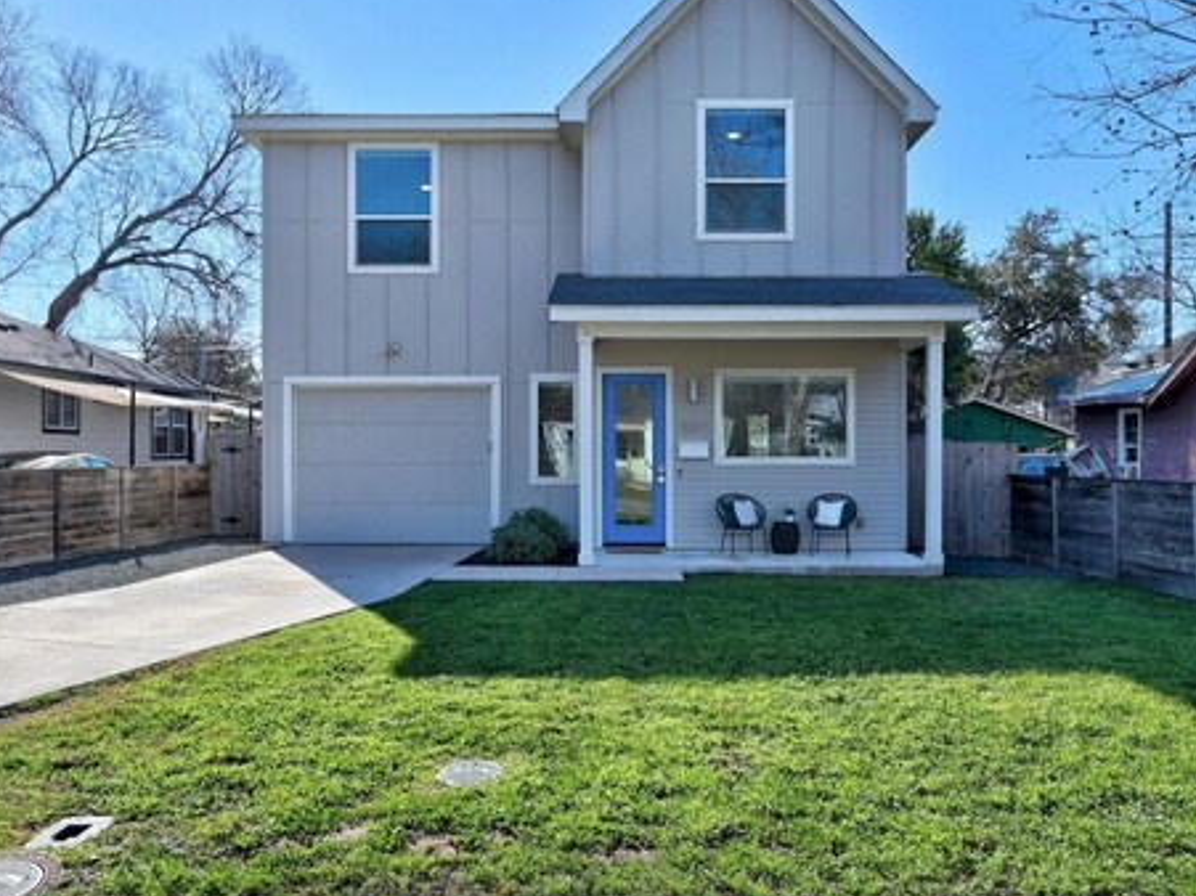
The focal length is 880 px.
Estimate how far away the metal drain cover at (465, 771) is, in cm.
394.1
